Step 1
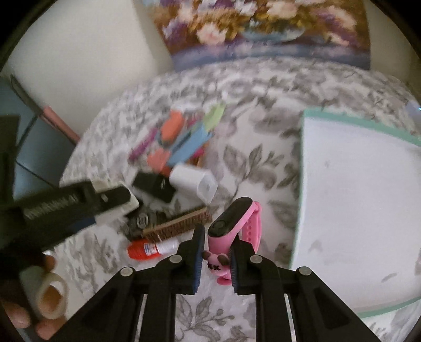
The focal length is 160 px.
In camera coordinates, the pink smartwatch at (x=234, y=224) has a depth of 10.0 centimeters.
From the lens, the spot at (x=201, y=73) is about 35.9 centimeters away.
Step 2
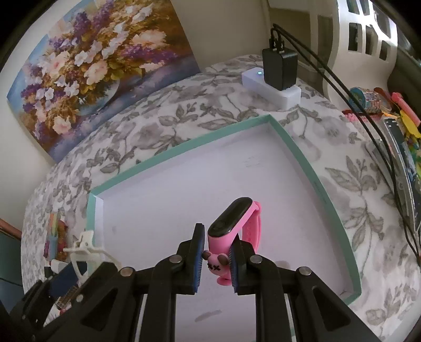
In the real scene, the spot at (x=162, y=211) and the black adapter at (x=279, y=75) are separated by 25.1 centimeters, point to point.
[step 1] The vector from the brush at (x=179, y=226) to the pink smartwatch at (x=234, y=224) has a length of 9.0 centimeters.
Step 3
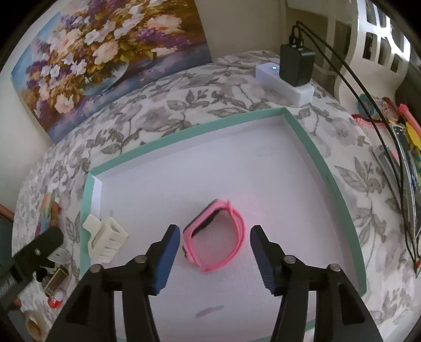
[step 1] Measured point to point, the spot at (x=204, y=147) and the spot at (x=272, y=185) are 11.3 centimeters apart.
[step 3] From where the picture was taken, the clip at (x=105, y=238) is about 13.7 centimeters away.
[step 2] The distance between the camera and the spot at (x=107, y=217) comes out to 21.0 centimeters.
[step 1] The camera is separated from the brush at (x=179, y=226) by 17.2 centimeters.
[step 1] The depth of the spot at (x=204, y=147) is 23.5 centimeters.
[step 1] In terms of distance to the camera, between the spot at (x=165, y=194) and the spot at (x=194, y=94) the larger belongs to the spot at (x=194, y=94).
